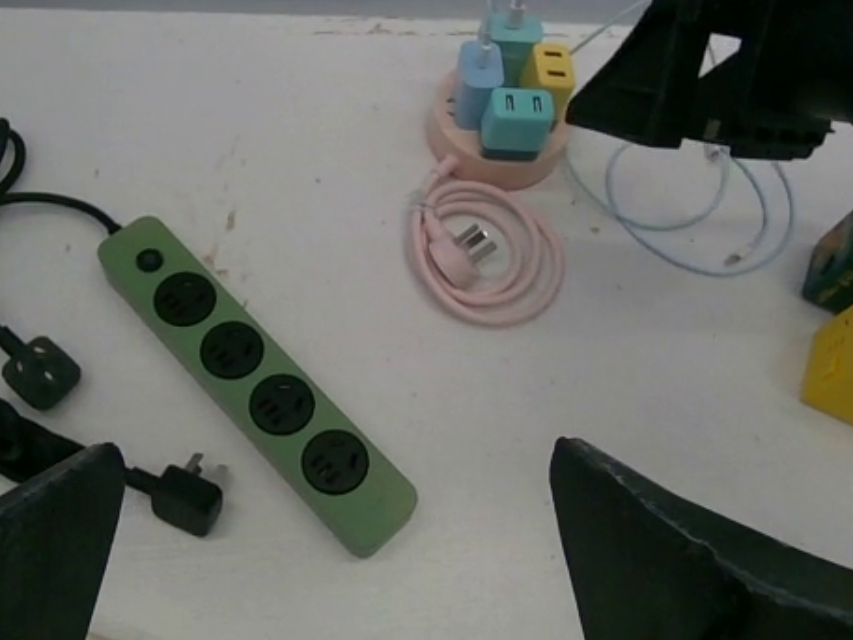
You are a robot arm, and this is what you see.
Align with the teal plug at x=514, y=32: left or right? Hmm, right.
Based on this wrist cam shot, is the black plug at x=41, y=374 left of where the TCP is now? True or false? True.
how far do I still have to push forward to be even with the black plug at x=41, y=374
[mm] Looks like 176 millimeters.
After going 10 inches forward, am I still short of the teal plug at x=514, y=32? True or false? True.
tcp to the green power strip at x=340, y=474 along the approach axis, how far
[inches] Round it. It's 5 inches.
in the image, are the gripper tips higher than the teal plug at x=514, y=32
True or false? False.
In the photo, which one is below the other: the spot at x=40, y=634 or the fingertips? The spot at x=40, y=634 appears below the fingertips in the photo.
